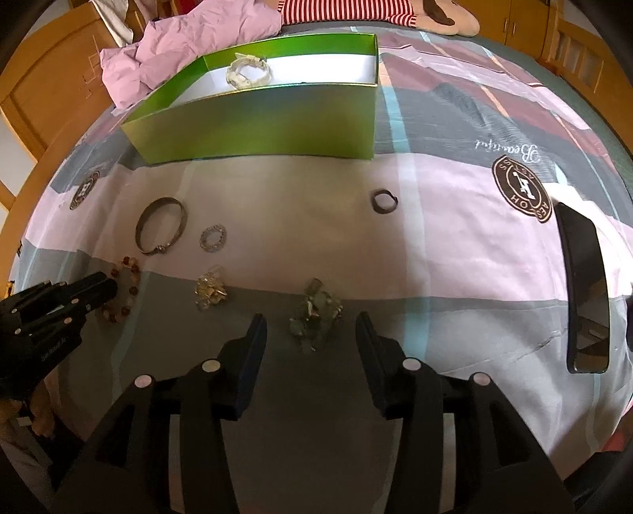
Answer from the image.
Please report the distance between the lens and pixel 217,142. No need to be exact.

20 cm

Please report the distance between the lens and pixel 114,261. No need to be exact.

18 cm

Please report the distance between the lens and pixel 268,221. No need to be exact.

18 cm

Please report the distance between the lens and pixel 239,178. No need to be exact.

20 cm

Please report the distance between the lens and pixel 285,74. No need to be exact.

29 cm

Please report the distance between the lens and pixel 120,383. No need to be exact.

13 cm

